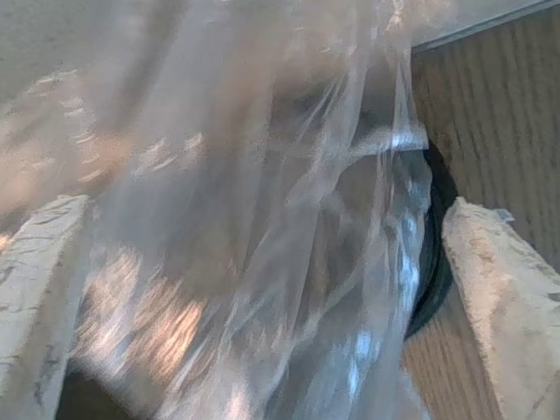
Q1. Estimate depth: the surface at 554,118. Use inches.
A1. 15 in

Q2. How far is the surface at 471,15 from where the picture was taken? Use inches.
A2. 15 in

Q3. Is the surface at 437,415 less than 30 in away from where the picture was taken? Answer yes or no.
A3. Yes

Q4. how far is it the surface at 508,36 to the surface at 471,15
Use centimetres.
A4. 3 cm

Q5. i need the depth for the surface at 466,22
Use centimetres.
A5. 39 cm

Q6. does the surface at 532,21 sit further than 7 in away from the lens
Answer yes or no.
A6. Yes

